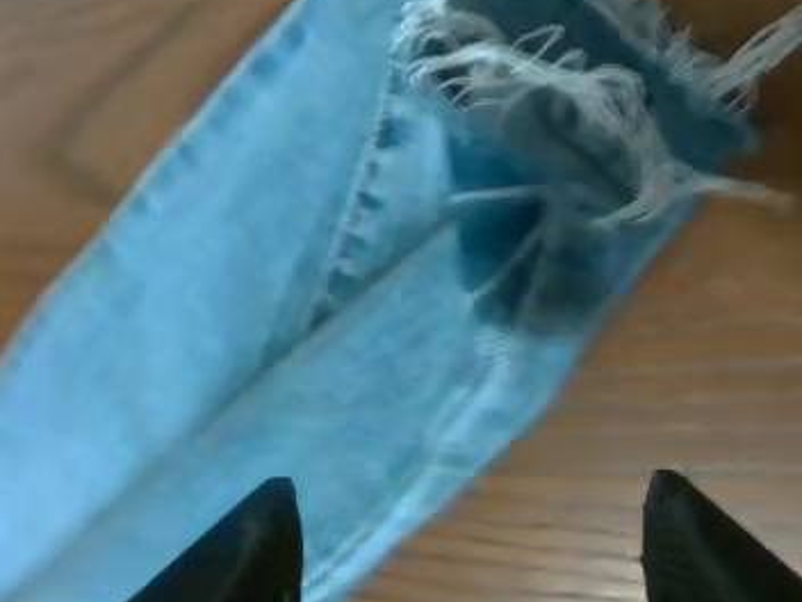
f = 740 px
distance, fingertips to the jeans at (320, 315)	0.143 meters.
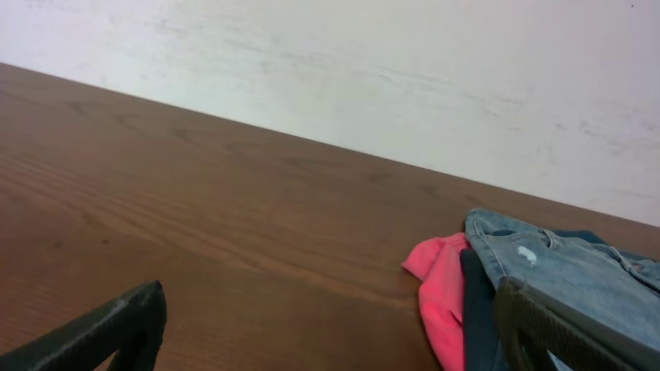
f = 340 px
distance, fingertips to the jeans at (605, 283)	0.376 meters.
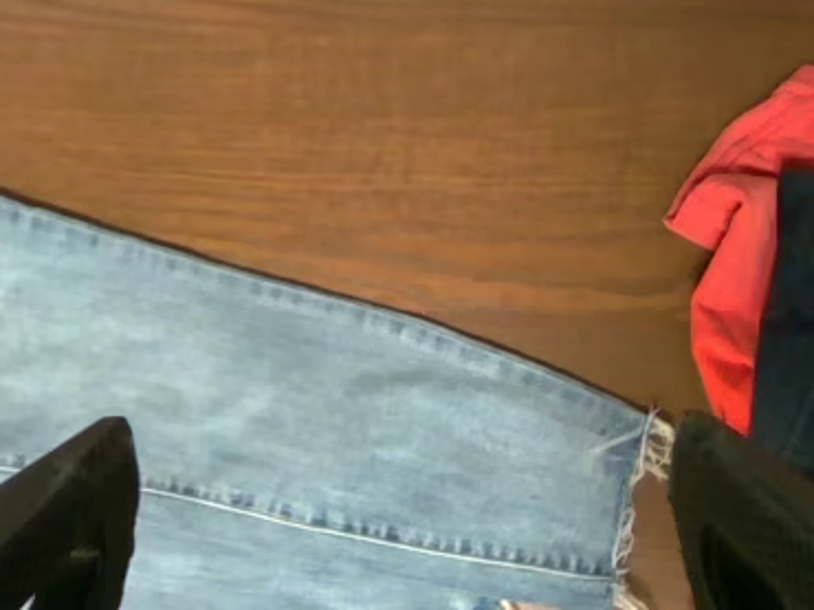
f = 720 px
distance, fingertips to the jeans at (388, 467)	0.380 meters.
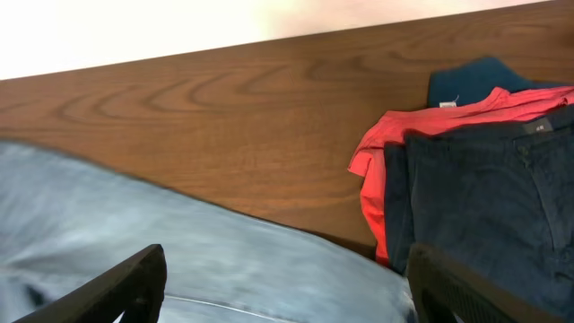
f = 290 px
distance, fingertips to the jeans at (256, 272)	0.424 meters.
